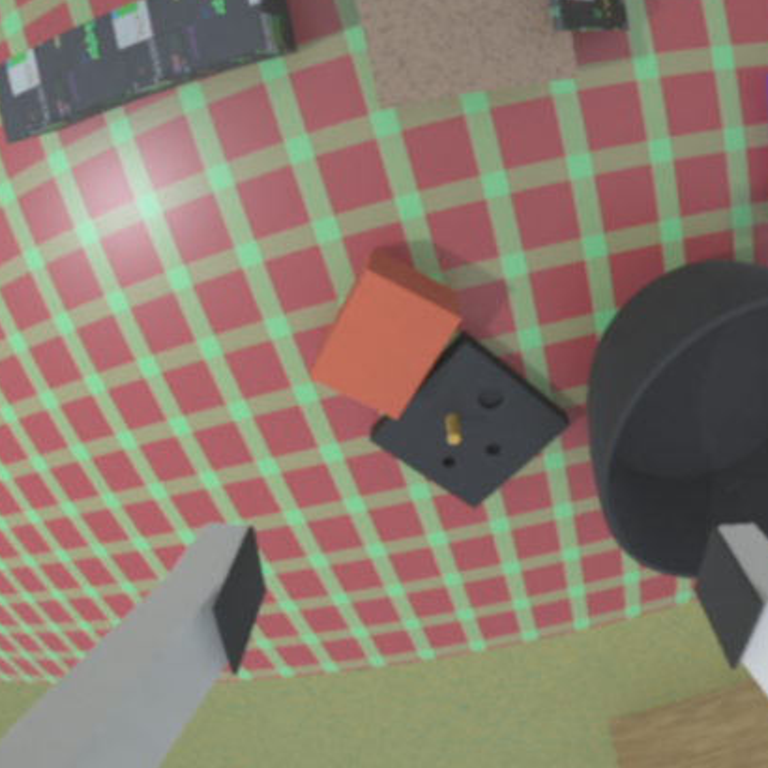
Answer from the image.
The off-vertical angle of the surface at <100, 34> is 90°.
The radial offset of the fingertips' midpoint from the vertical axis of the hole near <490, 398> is 7 centimeters.
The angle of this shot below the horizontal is 60°.
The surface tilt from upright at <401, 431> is 90°.
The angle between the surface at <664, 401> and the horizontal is 0°.
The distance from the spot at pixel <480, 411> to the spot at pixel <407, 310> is 7 centimeters.
